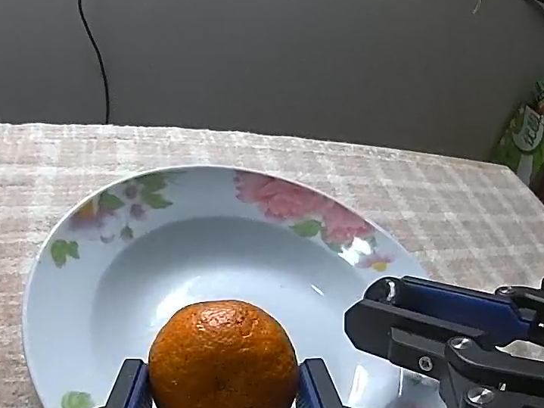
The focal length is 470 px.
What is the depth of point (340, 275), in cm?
22.5
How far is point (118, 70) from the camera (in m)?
0.541
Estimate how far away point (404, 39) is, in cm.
60.4
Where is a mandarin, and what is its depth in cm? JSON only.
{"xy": [222, 372], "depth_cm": 10.4}
